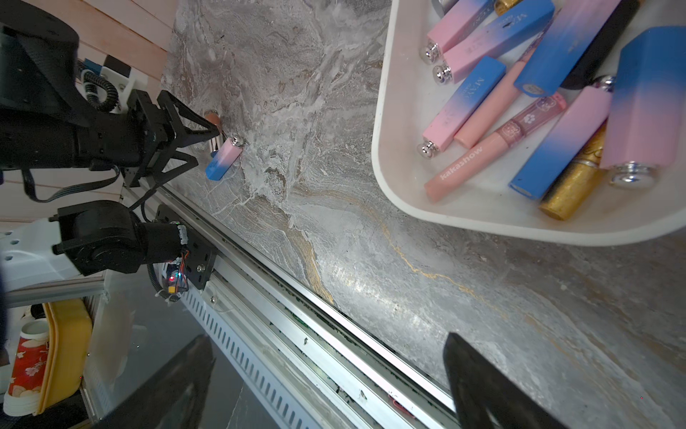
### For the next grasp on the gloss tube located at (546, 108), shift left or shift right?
right

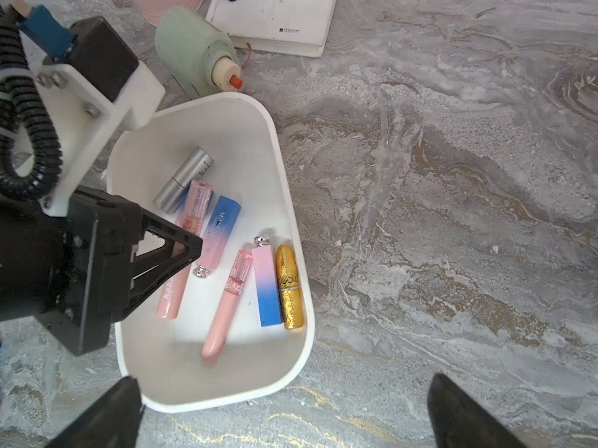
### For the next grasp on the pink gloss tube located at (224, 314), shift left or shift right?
left

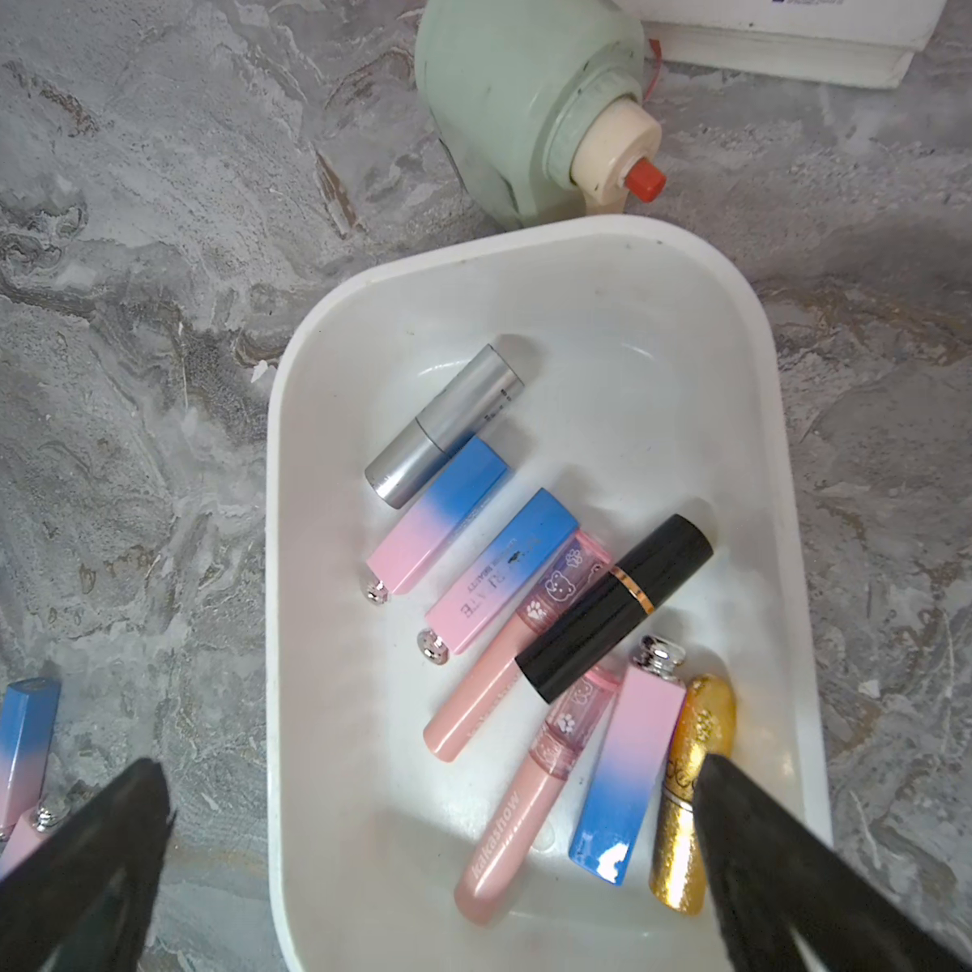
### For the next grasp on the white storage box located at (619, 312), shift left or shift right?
right

